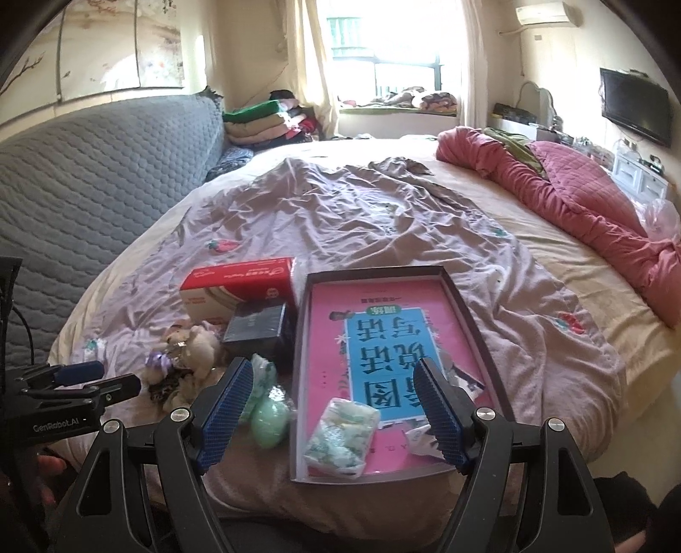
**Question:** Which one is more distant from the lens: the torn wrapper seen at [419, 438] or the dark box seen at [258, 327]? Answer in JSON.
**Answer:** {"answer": "dark box"}

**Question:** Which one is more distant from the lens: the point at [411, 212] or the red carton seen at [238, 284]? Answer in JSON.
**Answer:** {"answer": "point at [411, 212]"}

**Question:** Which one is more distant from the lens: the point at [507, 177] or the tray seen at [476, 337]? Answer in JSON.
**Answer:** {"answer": "point at [507, 177]"}

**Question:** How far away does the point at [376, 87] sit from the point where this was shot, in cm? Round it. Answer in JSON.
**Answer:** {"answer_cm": 272}

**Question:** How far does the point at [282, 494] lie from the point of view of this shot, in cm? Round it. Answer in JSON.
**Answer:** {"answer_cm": 20}

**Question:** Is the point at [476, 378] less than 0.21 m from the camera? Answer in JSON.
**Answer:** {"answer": false}

